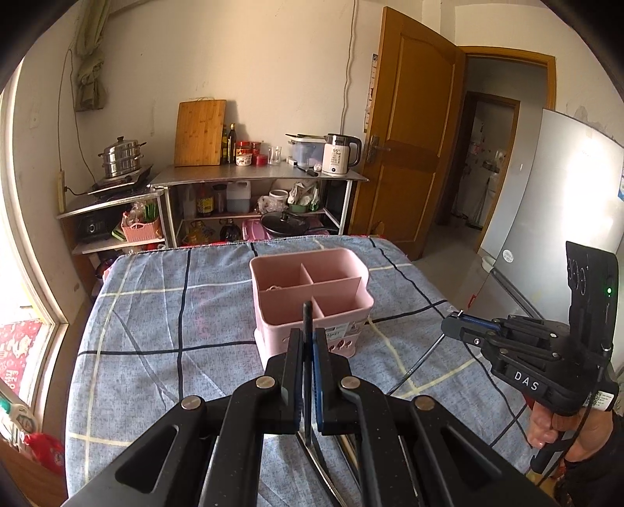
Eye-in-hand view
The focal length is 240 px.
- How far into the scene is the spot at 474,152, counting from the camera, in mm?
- 2571 millimeters.
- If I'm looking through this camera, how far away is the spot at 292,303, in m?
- 0.306 meters.
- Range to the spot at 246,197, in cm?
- 146.3 centimeters.
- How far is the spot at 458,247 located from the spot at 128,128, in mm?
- 3385 millimeters.
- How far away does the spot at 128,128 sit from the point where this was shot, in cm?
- 100.5 centimeters.
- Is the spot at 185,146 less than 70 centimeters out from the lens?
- No.
